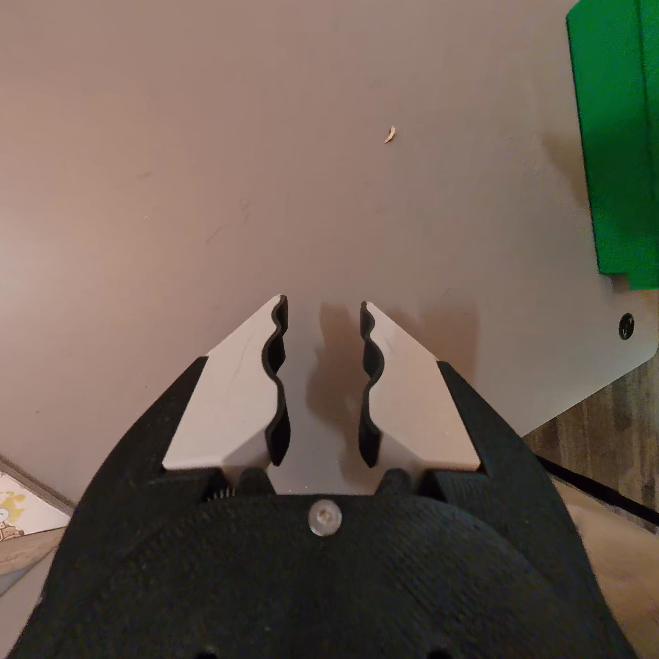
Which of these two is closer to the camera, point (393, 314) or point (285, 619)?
point (285, 619)

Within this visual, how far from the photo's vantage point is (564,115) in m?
0.283

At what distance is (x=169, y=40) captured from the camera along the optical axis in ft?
0.527

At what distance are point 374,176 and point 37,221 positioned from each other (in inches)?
8.30

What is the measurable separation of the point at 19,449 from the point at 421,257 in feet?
0.959

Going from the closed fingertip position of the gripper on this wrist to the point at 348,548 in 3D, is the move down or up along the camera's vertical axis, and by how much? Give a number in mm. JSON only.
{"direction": "down", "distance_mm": 51}

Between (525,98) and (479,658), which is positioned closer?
(479,658)

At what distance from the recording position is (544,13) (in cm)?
26.1

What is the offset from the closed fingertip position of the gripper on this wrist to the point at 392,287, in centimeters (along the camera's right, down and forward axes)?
(5.2, -2.0, 7.6)

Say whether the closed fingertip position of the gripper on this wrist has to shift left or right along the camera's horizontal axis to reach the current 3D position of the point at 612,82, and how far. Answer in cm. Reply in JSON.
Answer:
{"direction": "right", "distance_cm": 26.3}

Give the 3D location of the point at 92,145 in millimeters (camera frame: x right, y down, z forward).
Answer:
(-130, -101, 152)

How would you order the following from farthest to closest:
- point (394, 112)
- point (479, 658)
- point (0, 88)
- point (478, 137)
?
point (478, 137)
point (394, 112)
point (0, 88)
point (479, 658)

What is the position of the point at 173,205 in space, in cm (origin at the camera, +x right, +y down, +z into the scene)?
(-9.5, -7.5, 16.9)

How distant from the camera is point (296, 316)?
0.202 meters

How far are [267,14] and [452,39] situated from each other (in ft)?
0.508

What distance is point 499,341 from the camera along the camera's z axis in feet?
0.912

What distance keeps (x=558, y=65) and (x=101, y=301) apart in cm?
44.9

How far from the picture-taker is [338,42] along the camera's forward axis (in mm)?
195

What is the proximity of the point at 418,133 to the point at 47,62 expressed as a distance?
0.234 meters

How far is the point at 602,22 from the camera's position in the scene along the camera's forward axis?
0.817 ft

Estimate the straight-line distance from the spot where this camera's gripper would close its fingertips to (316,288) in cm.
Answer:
5.6

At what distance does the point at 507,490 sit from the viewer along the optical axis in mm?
58

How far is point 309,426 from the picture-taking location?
0.697 ft

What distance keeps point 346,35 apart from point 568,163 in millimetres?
260

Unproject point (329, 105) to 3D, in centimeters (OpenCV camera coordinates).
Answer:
(0.0, -15.9, 19.7)

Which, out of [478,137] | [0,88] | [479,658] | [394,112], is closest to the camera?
[479,658]

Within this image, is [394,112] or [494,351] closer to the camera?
[394,112]
